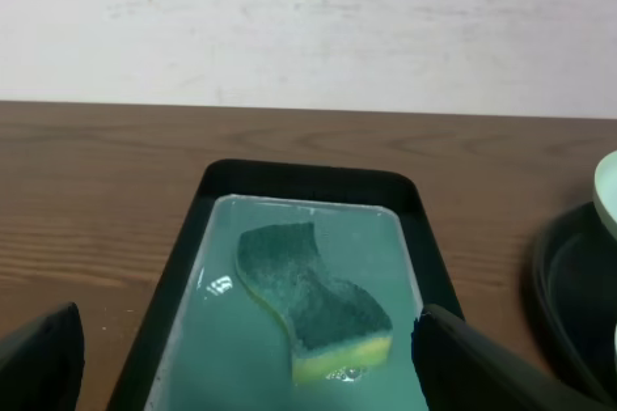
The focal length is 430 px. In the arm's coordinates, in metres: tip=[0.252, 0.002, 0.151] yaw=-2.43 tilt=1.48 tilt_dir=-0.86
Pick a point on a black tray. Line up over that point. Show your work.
Black tray: pixel (588, 280)
Going straight down, the gripper lands: below the image
Error right in the image ≈ 0.269 m
Error up in the image ≈ 0.175 m
Image right, in the arm's axes = (cos(yaw), sin(yaw)) = (cos(-2.43), sin(-2.43)) = (-0.757, -0.653)
Image up, in the arm's axes = (-sin(yaw), cos(yaw)) = (0.653, -0.757)
Move = error right * image right + error up * image up = 0.269 * (-0.757, -0.653) + 0.175 * (0.653, -0.757) = (-0.089, -0.308) m
Goal = tip + move = (0.252, 0.002) + (-0.089, -0.308) = (0.163, -0.306) m
Distance to move = sqrt((-0.089)^2 + (-0.308)^2) = 0.321 m
Already lined up (within 0.02 m)? 0.321 >= 0.02, so no
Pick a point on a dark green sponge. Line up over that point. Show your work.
Dark green sponge: pixel (334, 320)
Going straight down, the gripper lands: below the image
Error right in the image ≈ 0.060 m
Error up in the image ≈ 0.126 m
Image right, in the arm's axes = (cos(yaw), sin(yaw)) = (cos(-2.43), sin(-2.43)) = (-0.757, -0.653)
Image up, in the arm's axes = (-sin(yaw), cos(yaw)) = (0.653, -0.757)
Move = error right * image right + error up * image up = 0.060 * (-0.757, -0.653) + 0.126 * (0.653, -0.757) = (0.037, -0.135) m
Goal = tip + move = (0.252, 0.002) + (0.037, -0.135) = (0.289, -0.133) m
Distance to move = sqrt(0.037^2 + (-0.135)^2) = 0.140 m
Already lined up (within 0.02 m)? 0.140 >= 0.02, so no
